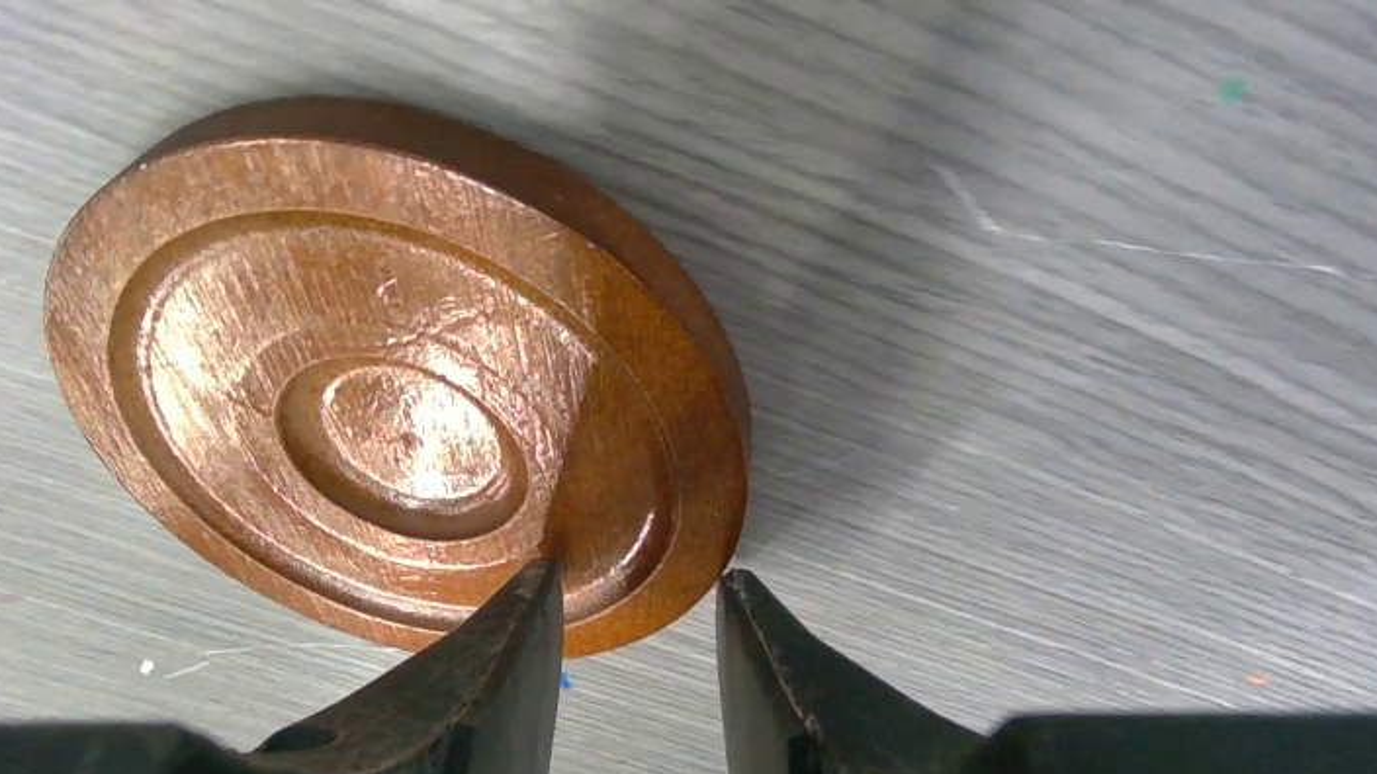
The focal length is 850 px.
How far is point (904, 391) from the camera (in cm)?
12.4
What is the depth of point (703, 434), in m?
0.122
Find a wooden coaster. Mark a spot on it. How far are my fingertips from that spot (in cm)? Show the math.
Where the fingertips would meet: at (635, 582), depth ≈ 14.9 cm
Wooden coaster: at (396, 362), depth ≈ 12.1 cm
Ahead = object depth - fingertip depth = 12.1 - 14.9 = -2.8 cm
Right of the fingertips ≈ -3.4 cm
Down from the fingertips ≈ -3.5 cm
Distance = √(ahead² + right² + down²) = √((-2.8)² + (-3.4)² + (-3.5)²) = 5.6 cm
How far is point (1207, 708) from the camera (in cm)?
17.3
